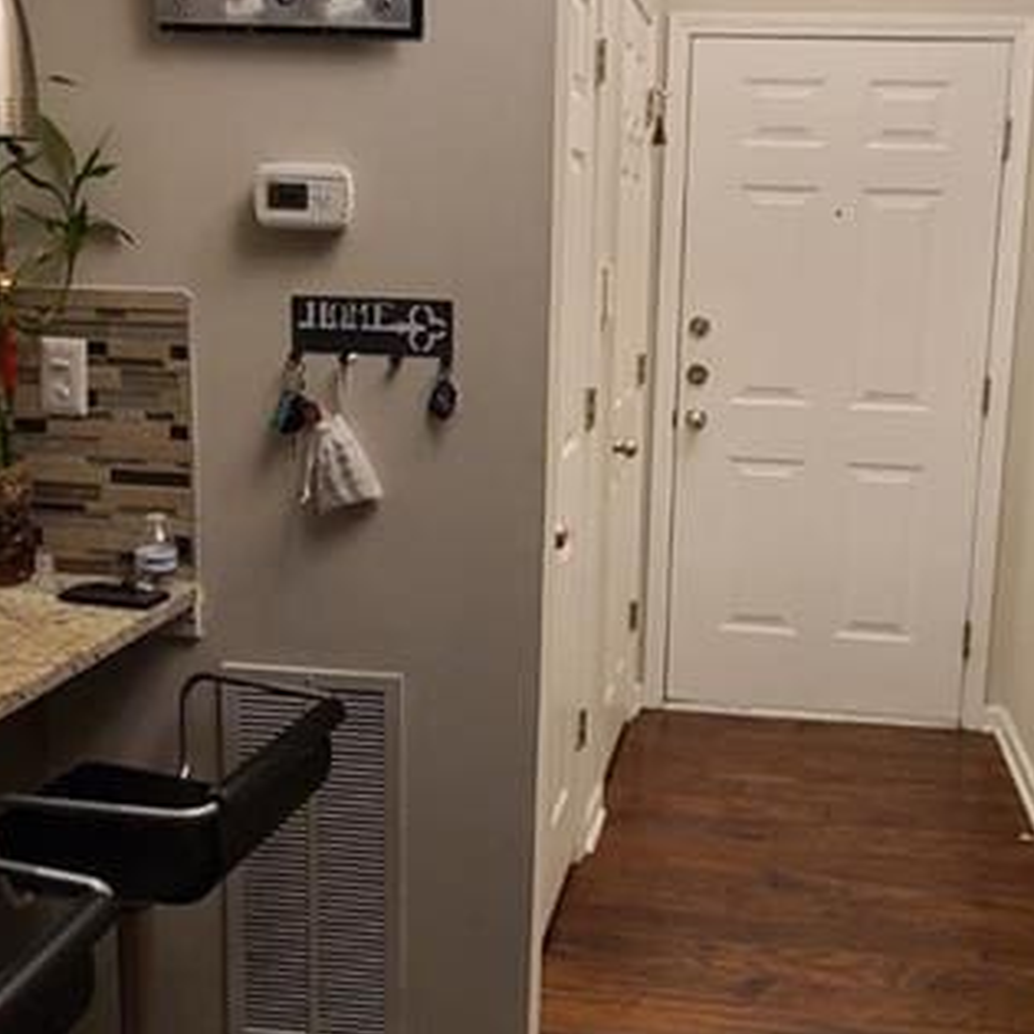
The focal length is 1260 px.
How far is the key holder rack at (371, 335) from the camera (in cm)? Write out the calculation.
Opposite edges: (287, 326), (455, 332)
Real size ≈ 26.0 cm
Size in pixels = √((455 - 287)² + (332 - 326)²) = 168 px
Distance = focal length × real size / size in pixels = 1260 × 26.0 / 168 = 195.0 cm
